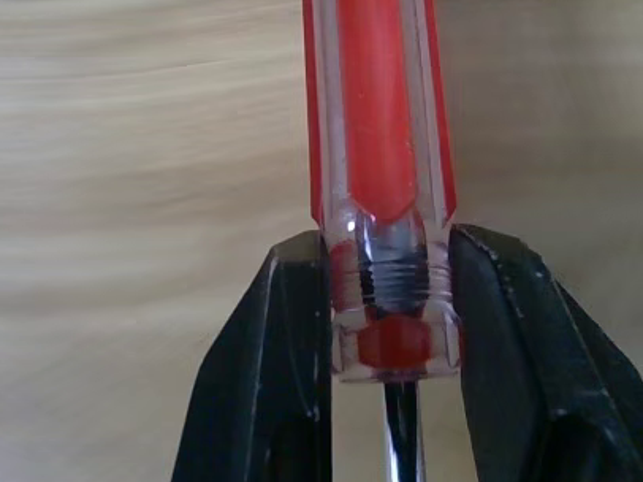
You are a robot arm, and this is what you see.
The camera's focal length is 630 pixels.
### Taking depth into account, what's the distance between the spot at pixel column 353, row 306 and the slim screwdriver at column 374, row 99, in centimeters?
~3.2 cm

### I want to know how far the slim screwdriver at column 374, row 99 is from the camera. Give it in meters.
~0.096 m

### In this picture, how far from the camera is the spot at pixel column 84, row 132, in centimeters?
~15.1 cm

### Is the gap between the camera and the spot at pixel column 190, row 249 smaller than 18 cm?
yes

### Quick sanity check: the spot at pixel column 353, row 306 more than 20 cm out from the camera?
no

